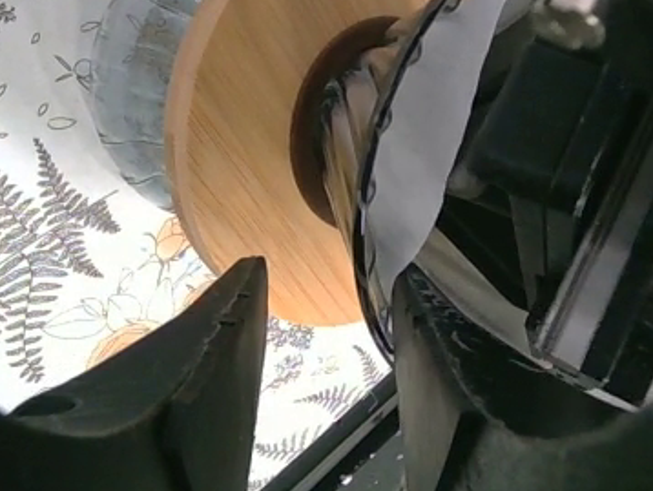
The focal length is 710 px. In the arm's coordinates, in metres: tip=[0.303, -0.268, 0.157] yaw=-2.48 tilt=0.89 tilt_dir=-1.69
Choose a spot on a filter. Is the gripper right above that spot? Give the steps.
Filter: pixel (433, 119)
Going straight down, the gripper lands at: (225, 224)
Offset right in the image: about 0.014 m
Offset up in the image: about 0.033 m
Image right, in the arm's axes = (cos(yaw), sin(yaw)) = (cos(-2.48), sin(-2.48)) = (-0.789, -0.614)
Image up, in the arm's axes = (-sin(yaw), cos(yaw)) = (0.614, -0.789)
Move = offset right * image right + offset up * image up = 0.014 * (-0.789, -0.614) + 0.033 * (0.614, -0.789) = (0.009, -0.035) m
Goal = tip + move = (0.303, -0.268) + (0.009, -0.035) = (0.312, -0.303) m
Length of the move = sqrt(0.009^2 + (-0.035)^2) = 0.036 m
Lined up (within 0.02 m)? 0.036 >= 0.02, so no
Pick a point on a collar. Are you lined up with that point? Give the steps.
Collar: pixel (278, 81)
Going straight down, the gripper lands at: (225, 224)
Offset right in the image: about 0.015 m
Offset up in the image: about 0.035 m
Image right, in the arm's axes = (cos(yaw), sin(yaw)) = (cos(-2.48), sin(-2.48)) = (-0.789, -0.614)
Image up, in the arm's axes = (-sin(yaw), cos(yaw)) = (0.614, -0.789)
Move = offset right * image right + offset up * image up = 0.015 * (-0.789, -0.614) + 0.035 * (0.614, -0.789) = (0.010, -0.037) m
Goal = tip + move = (0.303, -0.268) + (0.010, -0.037) = (0.313, -0.305) m
Length of the move = sqrt(0.010^2 + (-0.037)^2) = 0.038 m
Lined up (within 0.02 m)? 0.038 >= 0.02, so no
